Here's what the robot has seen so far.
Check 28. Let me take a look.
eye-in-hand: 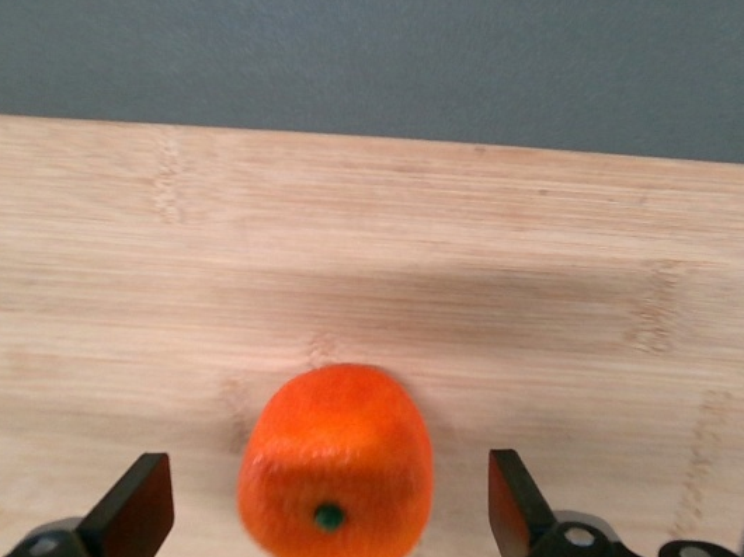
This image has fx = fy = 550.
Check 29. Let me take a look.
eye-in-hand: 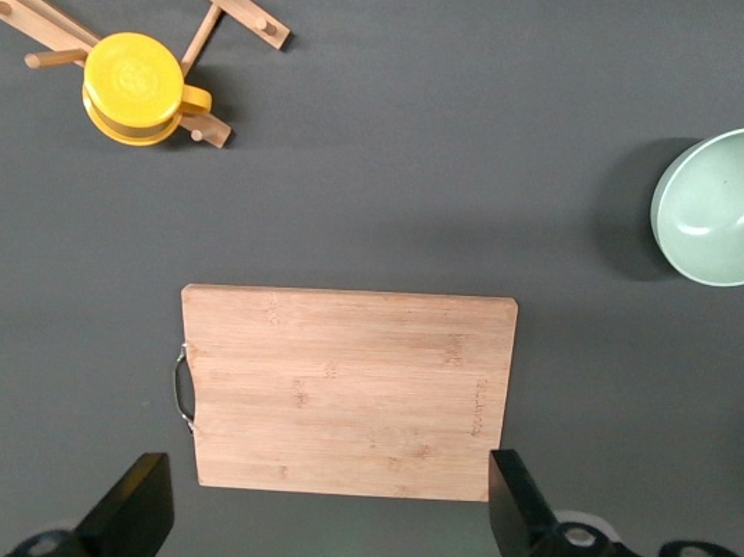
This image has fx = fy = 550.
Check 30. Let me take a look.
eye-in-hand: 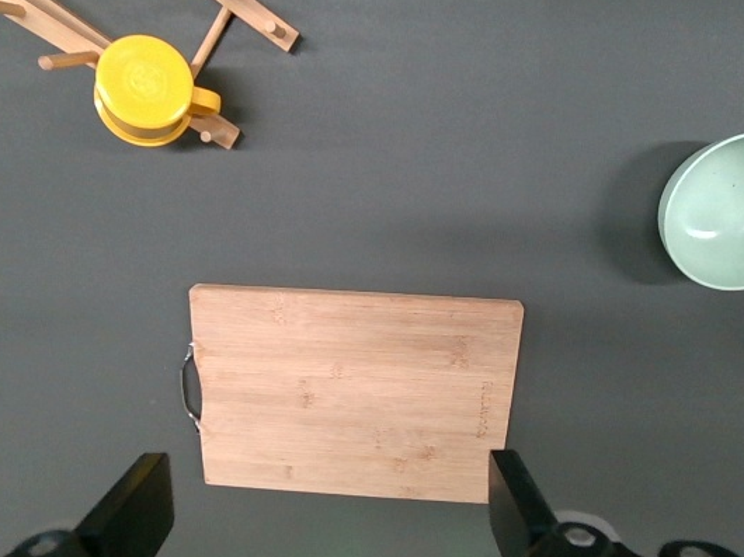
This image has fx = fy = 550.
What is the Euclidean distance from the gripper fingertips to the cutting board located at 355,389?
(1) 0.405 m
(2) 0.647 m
(1)
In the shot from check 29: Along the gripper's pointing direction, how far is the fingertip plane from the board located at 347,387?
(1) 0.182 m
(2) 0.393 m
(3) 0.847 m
(2)
